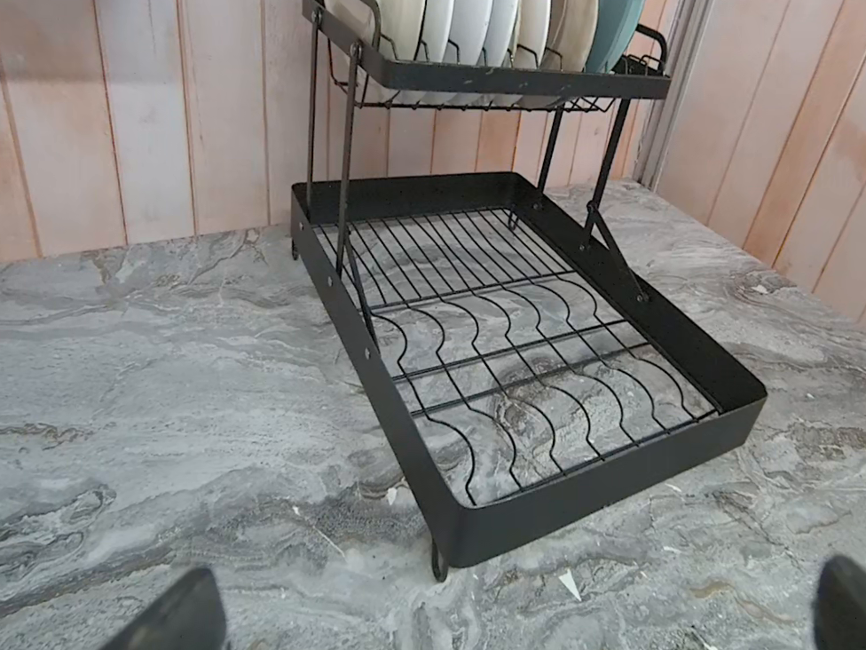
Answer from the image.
In camera coordinates, the rack at pixel (544, 449) has a depth of 47.8 centimetres.
Lining my fingers up with the rack at pixel (544, 449) takes a sideways move of 2.6 centimetres to the right.
